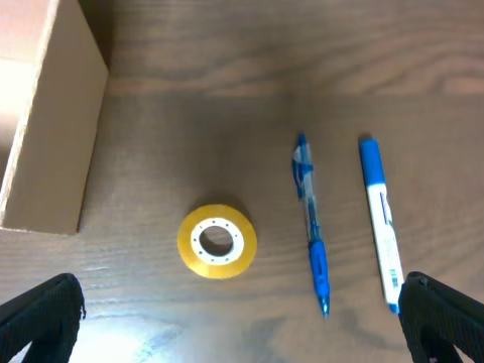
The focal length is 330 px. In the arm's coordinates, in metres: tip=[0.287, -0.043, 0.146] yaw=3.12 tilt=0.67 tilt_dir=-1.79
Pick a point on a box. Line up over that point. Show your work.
Box: at (13, 69)
Where the gripper would land: (208, 273)
Offset right in the image ~ -0.154 m
Offset up in the image ~ 0.153 m
Image right, in the arm's axes = (cos(yaw), sin(yaw)) = (cos(3.12), sin(3.12)) = (-1.000, 0.022)
Image up, in the arm's axes = (-sin(yaw), cos(yaw)) = (-0.022, -1.000)
Move = offset right * image right + offset up * image up = -0.154 * (-1.000, 0.022) + 0.153 * (-0.022, -1.000) = (0.151, -0.156) m
Target = tip + move = (0.287, -0.043) + (0.151, -0.156) = (0.438, -0.199) m
Length of the move = sqrt(0.151**2 + (-0.156)**2) = 0.217 m
Already lined up (within 0.02 m)? 0.217 >= 0.02, so no
